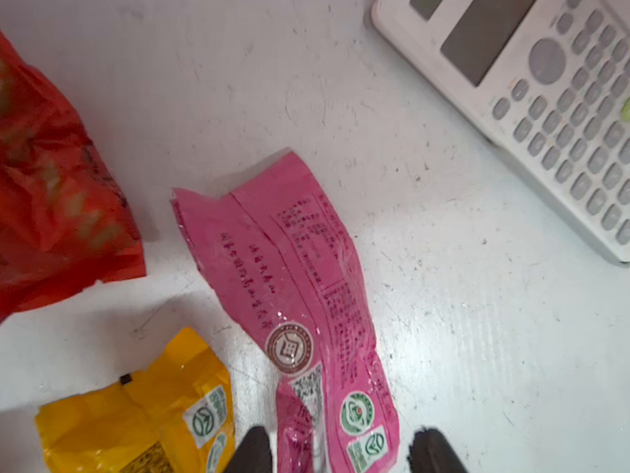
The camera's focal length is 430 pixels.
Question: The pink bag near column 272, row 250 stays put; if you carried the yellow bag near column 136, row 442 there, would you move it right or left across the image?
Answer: Right

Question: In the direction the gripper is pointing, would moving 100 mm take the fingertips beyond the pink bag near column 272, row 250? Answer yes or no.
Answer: Yes

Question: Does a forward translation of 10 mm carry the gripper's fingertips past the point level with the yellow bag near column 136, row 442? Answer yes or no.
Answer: No

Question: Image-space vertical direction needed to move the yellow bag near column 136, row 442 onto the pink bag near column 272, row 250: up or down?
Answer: Up

